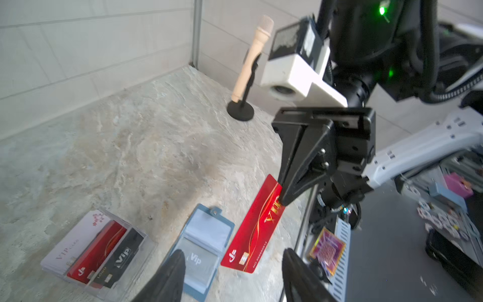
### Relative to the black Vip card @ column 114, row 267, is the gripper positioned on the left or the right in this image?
right

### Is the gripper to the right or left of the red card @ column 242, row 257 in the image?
left

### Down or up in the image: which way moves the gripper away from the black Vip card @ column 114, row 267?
up

